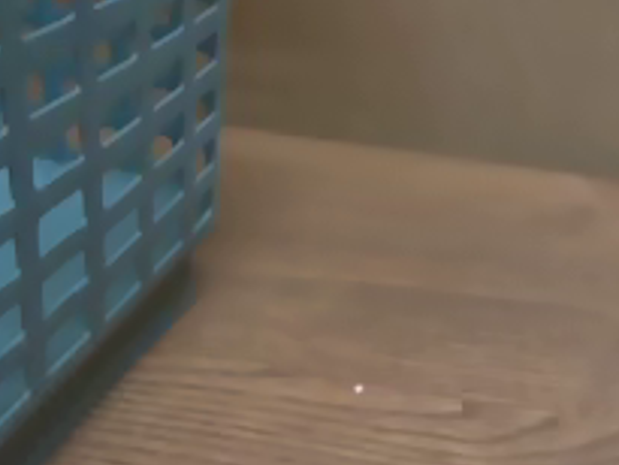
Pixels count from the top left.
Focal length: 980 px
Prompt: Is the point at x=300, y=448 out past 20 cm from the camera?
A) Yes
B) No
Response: A) Yes

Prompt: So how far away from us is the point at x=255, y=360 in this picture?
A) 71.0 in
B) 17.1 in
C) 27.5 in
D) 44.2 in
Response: B) 17.1 in

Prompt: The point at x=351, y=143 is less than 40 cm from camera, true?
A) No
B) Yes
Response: A) No

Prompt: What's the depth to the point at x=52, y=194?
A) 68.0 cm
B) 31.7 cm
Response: B) 31.7 cm

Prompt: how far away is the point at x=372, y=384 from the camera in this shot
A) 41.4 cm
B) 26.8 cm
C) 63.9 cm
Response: A) 41.4 cm

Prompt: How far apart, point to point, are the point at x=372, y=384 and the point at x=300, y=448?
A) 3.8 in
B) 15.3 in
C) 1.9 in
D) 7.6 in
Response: C) 1.9 in

